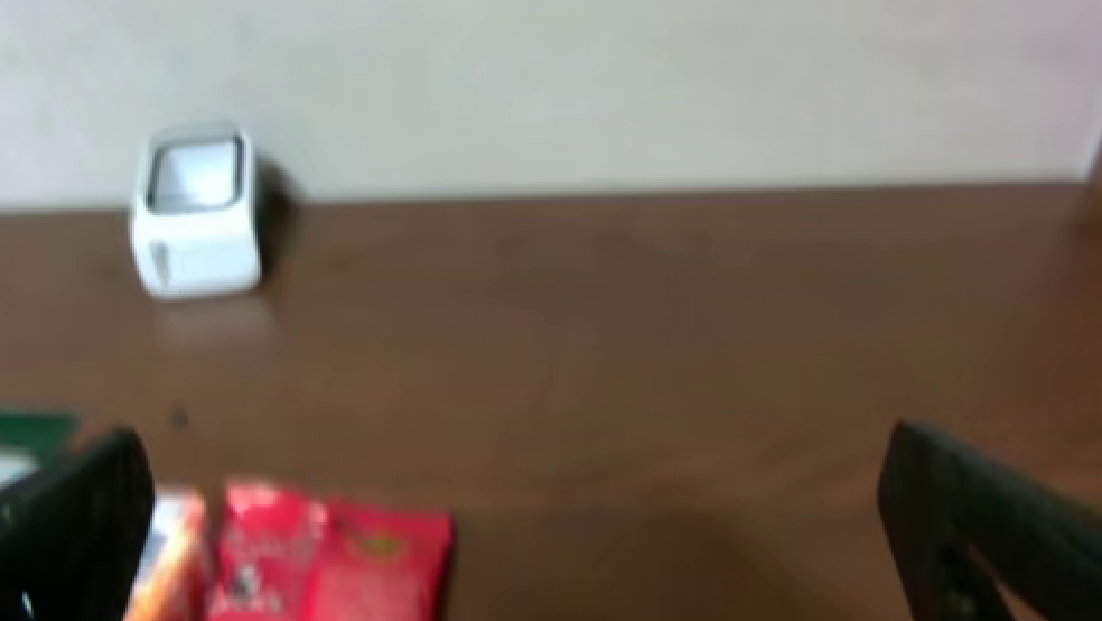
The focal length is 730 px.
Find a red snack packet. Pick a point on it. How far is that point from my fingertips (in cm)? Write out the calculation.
Where the fingertips would meet: pixel (502, 490), depth ≈ 9.5 cm
Red snack packet: pixel (379, 566), depth ≈ 32.3 cm
Forward = object depth - fingertip depth = 32.3 - 9.5 = 22.8 cm
Right of the fingertips ≈ -5.5 cm
Down from the fingertips ≈ 11.8 cm
Distance = sqrt(forward^2 + right^2 + down^2) = sqrt(22.8^2 + (-5.5)^2 + 11.8^2) = 26.3 cm
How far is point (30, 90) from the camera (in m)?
0.631
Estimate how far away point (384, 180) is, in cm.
67.6
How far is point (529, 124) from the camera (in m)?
0.649
